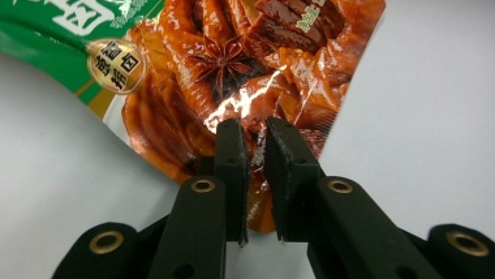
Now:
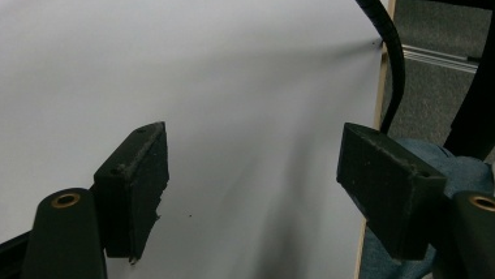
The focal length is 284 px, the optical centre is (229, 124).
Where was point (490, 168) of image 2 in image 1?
out of view
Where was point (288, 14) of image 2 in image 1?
[387, 6]
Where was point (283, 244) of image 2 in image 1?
out of view
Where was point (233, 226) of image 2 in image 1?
out of view
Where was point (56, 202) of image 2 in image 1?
on the gripper
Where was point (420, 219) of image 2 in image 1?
on the gripper
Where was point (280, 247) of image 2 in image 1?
out of view
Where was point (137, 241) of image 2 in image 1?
on the gripper
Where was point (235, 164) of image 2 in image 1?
hidden
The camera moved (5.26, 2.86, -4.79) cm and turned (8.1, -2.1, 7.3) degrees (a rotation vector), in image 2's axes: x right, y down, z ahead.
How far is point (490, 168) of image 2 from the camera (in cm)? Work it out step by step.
Match in image 1: out of view, so can't triangulate
Estimated depth: about 25.7 cm
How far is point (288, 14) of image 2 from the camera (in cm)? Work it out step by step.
Match in image 1: (387, 6)
Lens distortion: small
With the camera's turn undone = (387, 6) rotated by (-8.1, 2.1, -7.3) degrees = (379, 30)
Parallax in x = 379 - 288 = 91 px
Pixels from centre = 379 - 229 = 150 px
Depth = (focal length * move right - pixels from centre * move ahead) / parallax = (284 * 5.26 - 150 * (-4.79)) / 91 = (1493.84 - (-718.5)) / 91 = 2212.34 / 91 = 24.3 cm
